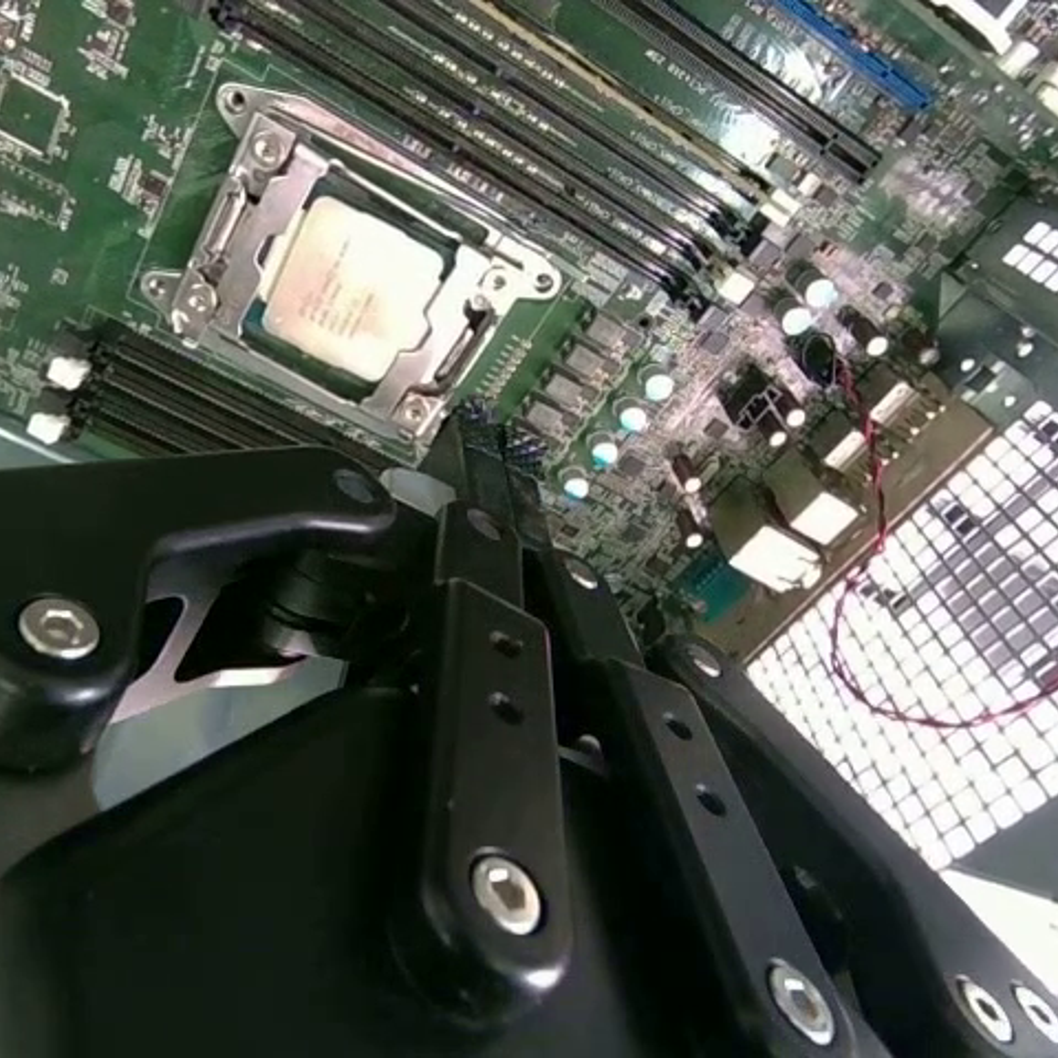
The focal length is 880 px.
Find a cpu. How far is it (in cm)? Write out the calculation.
Location: (351, 278)
Edges: (282, 254), (423, 331)
Size in the image = sqrt((423 - 282)^2 + (331 - 254)^2) = 161 px
Actual size ≈ 4.4 cm
Depth = focal length * actual size / size in the image = 880 * 4.4 / 161 = 24.0 cm
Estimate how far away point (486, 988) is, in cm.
5.8
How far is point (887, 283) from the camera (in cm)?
24.3
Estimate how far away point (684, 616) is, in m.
0.307
